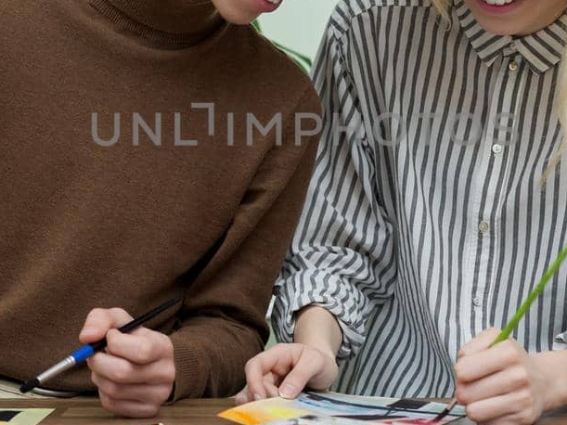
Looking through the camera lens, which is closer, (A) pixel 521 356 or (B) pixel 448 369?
(A) pixel 521 356

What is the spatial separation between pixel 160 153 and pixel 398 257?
1.16ft

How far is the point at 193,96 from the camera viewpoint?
167 cm

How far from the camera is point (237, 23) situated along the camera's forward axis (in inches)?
64.9

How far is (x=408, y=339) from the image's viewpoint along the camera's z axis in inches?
69.5

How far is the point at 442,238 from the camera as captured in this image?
1.70 m

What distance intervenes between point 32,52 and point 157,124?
17cm

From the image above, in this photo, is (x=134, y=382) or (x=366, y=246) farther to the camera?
(x=366, y=246)

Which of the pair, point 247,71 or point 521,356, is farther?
point 247,71

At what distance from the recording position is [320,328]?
1577 millimetres

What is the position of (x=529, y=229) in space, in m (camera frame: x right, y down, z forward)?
(0.30, 0.02, 1.66)

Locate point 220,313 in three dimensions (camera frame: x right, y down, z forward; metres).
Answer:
(-0.08, 0.12, 1.66)

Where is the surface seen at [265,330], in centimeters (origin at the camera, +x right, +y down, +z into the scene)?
(-2, 14, 168)

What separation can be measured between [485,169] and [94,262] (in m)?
0.49

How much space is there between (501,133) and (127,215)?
468mm

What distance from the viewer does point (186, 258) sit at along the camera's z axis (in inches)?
64.5

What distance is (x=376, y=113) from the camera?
1.78m

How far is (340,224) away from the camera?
1748 millimetres

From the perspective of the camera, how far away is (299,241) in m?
1.75

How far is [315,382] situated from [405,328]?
0.33 m

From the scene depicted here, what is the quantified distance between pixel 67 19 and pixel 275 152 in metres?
0.30
